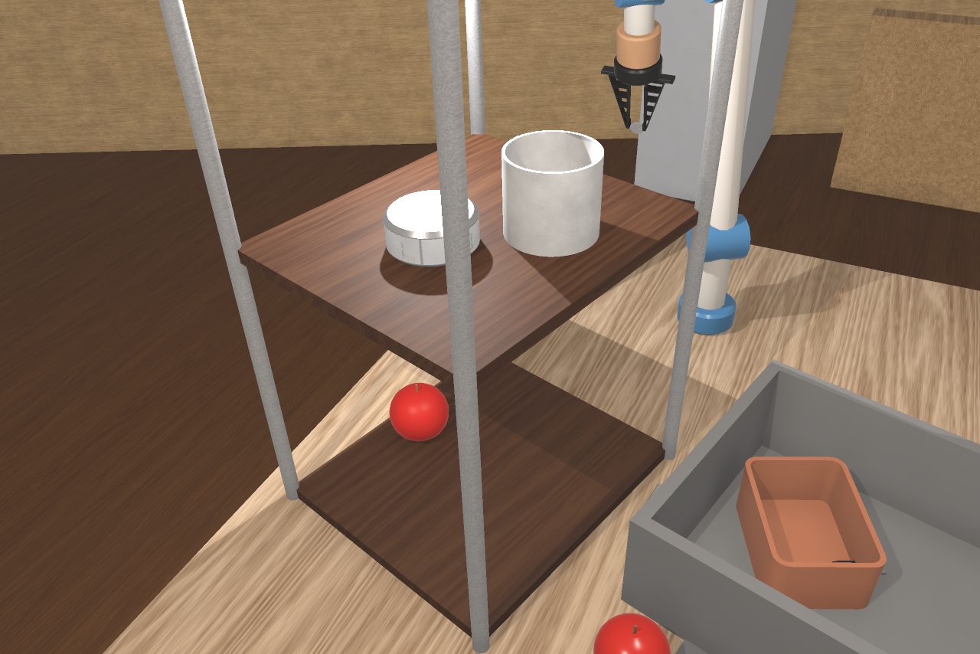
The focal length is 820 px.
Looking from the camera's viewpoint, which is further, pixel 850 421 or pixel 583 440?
pixel 583 440

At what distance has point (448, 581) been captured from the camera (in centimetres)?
82.7

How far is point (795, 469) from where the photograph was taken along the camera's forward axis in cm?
88.2

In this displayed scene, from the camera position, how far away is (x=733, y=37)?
0.679m

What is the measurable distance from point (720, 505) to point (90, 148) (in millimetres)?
3144

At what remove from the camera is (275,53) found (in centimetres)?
304.9

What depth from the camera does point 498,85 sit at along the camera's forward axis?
3.121 meters

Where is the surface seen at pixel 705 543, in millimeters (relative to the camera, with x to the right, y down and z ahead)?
(229, 230, 870)

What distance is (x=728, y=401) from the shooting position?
1.053 metres

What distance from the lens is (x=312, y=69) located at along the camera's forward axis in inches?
121.46

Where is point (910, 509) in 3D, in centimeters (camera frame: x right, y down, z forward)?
(45.7, 19.8, 88.8)

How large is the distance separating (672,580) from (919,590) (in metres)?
0.271

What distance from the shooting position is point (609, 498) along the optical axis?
0.909 metres

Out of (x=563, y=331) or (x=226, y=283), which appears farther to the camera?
(x=226, y=283)

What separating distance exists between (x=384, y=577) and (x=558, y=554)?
0.598 feet

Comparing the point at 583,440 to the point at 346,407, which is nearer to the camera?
the point at 583,440

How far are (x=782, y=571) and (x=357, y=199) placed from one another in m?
0.545
